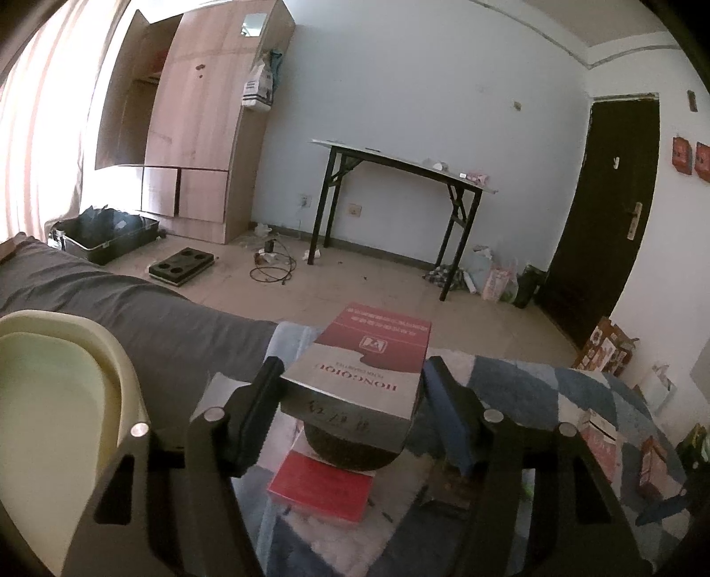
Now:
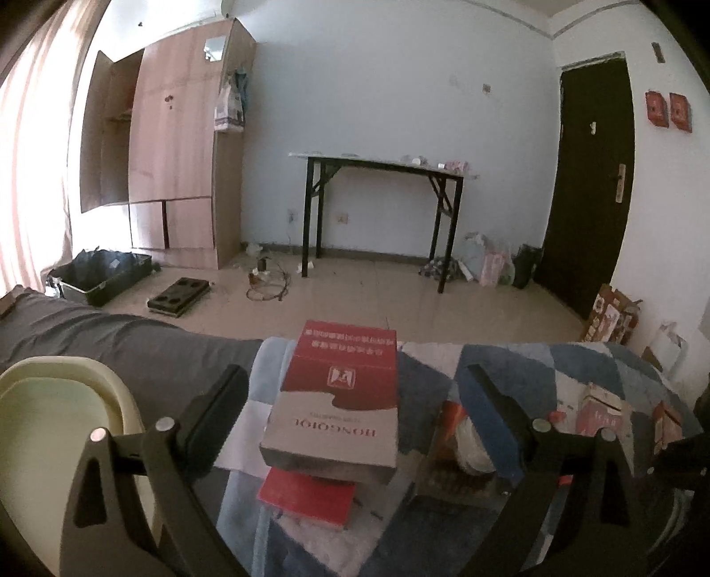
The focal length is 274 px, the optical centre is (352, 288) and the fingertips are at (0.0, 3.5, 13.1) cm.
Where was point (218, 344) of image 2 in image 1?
[229, 321]
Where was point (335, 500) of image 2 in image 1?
[349, 493]
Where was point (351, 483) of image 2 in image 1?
[368, 476]
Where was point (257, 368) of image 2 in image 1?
[272, 349]
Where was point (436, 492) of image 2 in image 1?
[451, 498]
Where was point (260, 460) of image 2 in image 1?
[271, 451]
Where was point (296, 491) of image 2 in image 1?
[309, 482]
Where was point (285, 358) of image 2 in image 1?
[301, 344]
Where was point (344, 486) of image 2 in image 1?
[361, 477]
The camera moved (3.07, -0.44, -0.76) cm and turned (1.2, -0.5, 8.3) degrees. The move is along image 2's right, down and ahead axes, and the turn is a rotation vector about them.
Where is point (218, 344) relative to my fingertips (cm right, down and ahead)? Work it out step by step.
Same point in image 1: (229, 321)
Lens distortion: too large to triangulate
Depth ≈ 29.2 cm
Right of the camera ≈ -15.8 cm
Down from the camera ≈ 6.5 cm
From the fingertips = (right, down, depth) - fingertips = (-15.8, 6.5, 29.2) - (0.0, 3.5, 13.1) = (-15.8, 3.0, 16.1) cm
If I closed now, would that point be between the fingertips? no
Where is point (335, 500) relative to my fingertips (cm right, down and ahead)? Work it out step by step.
Same point in image 1: (349, 493)
Lens distortion: too large to triangulate
Depth ≈ 13.6 cm
Right of the camera ≈ -1.1 cm
Down from the camera ≈ 13.5 cm
From the fingertips = (right, down, depth) - fingertips = (-1.1, 13.5, 13.6) - (0.0, 3.5, 13.1) = (-1.1, 10.0, 0.5) cm
If I closed now, would that point be between the fingertips? no
